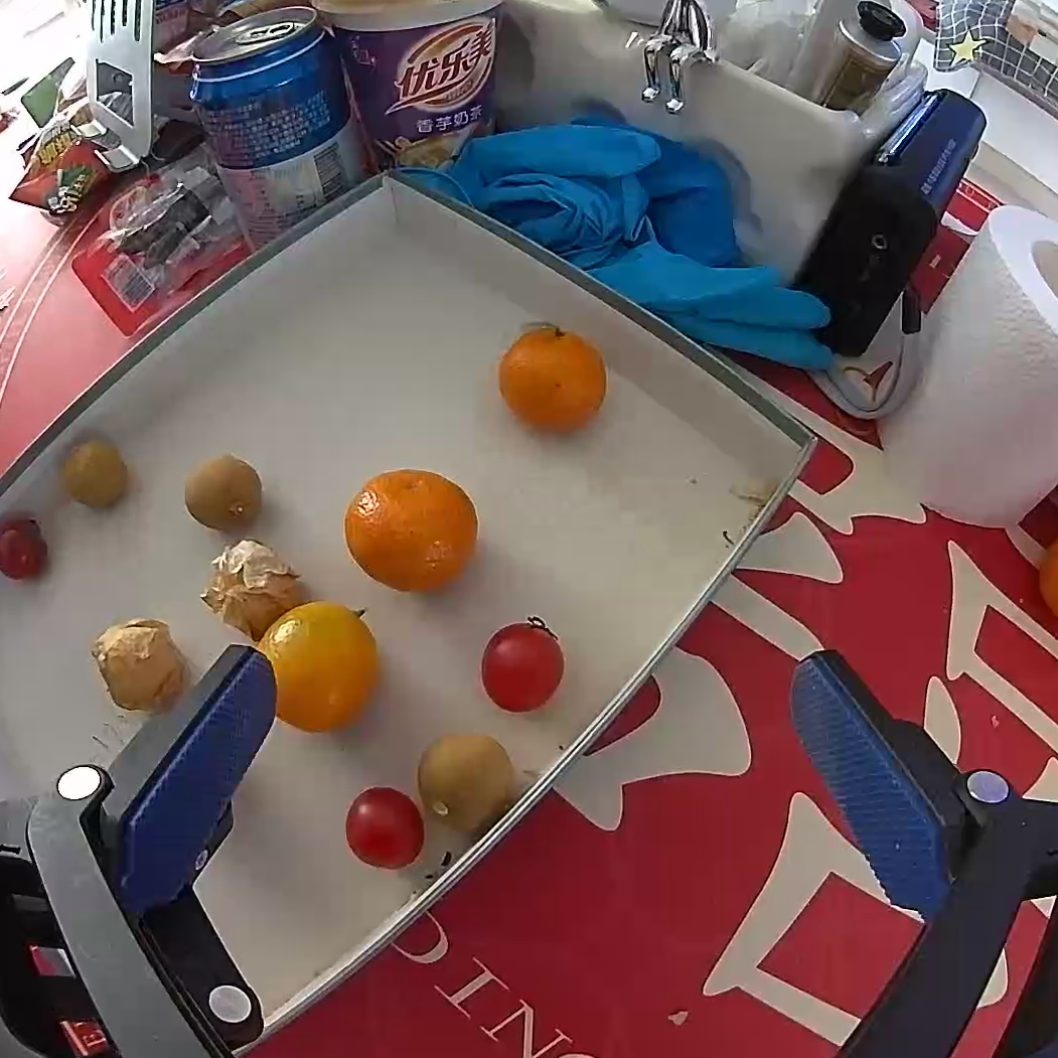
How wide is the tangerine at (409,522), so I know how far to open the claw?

~3.7 centimeters

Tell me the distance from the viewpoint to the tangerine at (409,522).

~16.8 centimeters

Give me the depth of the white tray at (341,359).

~23.4 centimeters

